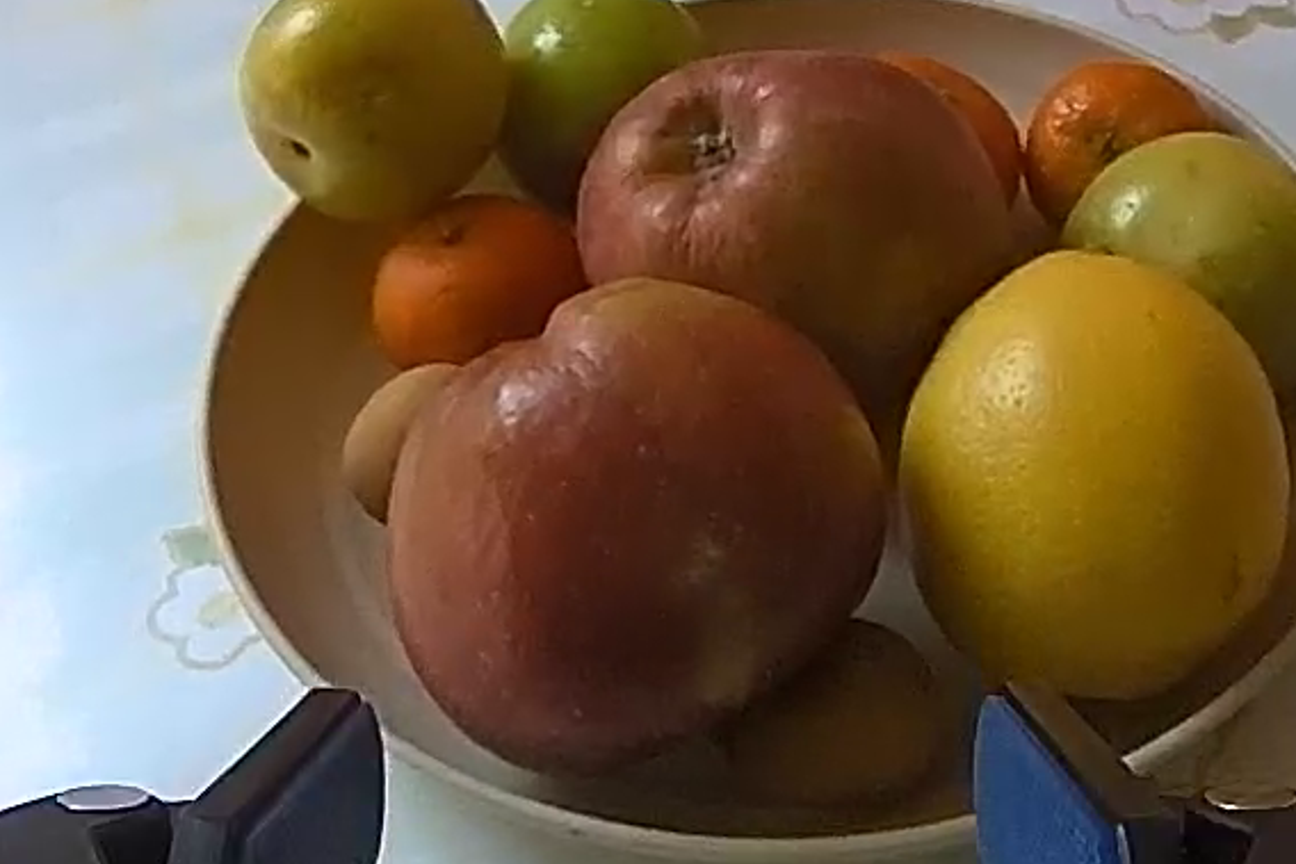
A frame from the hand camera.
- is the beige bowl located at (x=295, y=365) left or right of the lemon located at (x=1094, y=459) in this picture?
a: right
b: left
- b: left
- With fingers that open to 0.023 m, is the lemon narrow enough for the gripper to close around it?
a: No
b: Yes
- a: No
